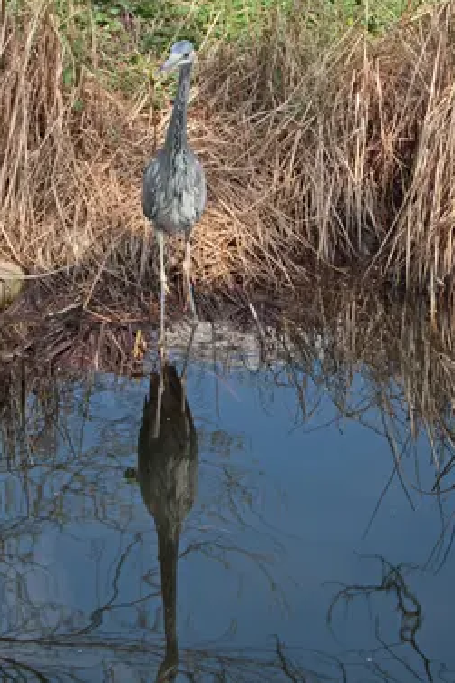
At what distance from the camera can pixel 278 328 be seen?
290 inches

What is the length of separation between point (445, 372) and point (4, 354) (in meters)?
2.09

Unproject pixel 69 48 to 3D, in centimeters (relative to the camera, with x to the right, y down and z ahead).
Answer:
(-86, -160, 784)

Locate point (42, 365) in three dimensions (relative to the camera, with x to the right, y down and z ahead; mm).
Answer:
(-873, 111, 6830)

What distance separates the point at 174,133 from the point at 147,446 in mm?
1583

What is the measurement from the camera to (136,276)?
7.65 metres

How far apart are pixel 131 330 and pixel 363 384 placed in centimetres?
124

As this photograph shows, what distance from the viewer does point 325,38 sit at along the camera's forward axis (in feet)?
28.1

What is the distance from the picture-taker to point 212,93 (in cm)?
870

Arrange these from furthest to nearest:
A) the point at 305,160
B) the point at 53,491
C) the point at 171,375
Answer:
the point at 305,160, the point at 171,375, the point at 53,491

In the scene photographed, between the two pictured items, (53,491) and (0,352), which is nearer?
(53,491)

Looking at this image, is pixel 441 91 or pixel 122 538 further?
pixel 441 91

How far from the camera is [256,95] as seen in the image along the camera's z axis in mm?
8517

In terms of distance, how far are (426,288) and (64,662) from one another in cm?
356

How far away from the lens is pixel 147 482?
5.90 m

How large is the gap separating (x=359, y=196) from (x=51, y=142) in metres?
1.71

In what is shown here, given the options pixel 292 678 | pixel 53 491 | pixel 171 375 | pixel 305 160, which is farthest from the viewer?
pixel 305 160

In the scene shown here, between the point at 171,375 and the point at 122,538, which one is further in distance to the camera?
the point at 171,375

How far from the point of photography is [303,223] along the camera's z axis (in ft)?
26.3

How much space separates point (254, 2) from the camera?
978 centimetres

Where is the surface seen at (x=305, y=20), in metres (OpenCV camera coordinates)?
(0.47, -1.93, 8.65)

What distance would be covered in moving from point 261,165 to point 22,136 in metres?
1.47

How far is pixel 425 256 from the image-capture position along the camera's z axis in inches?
296
